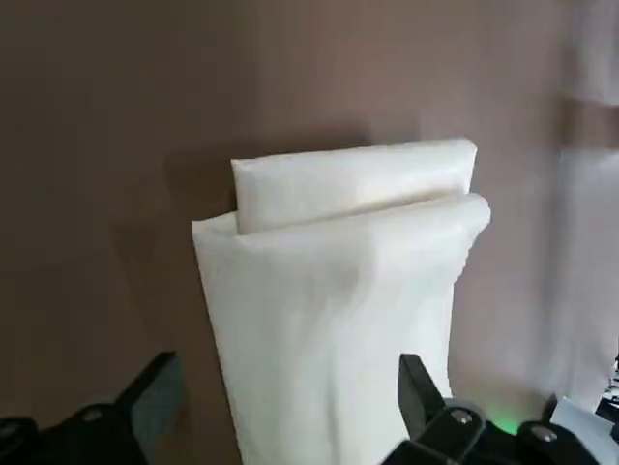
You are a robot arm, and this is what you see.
Q1. camera to the folded tablecloth at (x=338, y=281) distance pls
Report lengths in centimetres. Round it.
A1. 19 cm

Q2. Which is closest to the camera between pixel (x=292, y=64) and pixel (x=412, y=348)?
A2. Pixel (x=292, y=64)

Q3. camera to pixel (x=71, y=391) distance pls
Report lengths in centimetres. Round it.
A3. 16 cm

Q4. Report the depth value at pixel (x=147, y=115). Report lengths in centimetres. Round it.
A4. 17 cm

Q5. Is pixel (x=288, y=412) less than 10 cm away from where the picture was taken?
A5. No

Q6. In three-dimensional space, how far apart are pixel (x=147, y=115) and the folded tablecloth at (x=338, y=281)? Report lengths in centimetres. Round it.
A6. 12 cm

Q7. How far is pixel (x=310, y=24) from me, looking through this camera? Report lengths in centimetres. Round it.
A7. 22 cm

